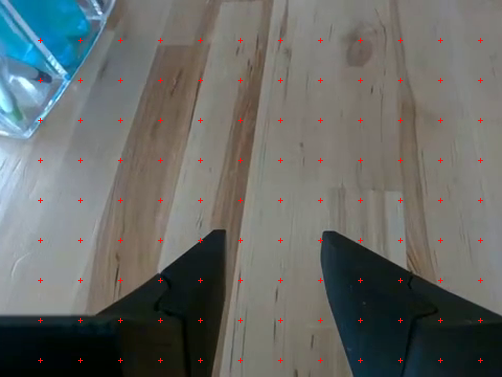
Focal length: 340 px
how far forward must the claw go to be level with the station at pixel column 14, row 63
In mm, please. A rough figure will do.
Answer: approx. 168mm
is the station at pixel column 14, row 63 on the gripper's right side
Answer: no
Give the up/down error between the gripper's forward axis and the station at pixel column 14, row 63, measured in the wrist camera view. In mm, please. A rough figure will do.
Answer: 60mm up
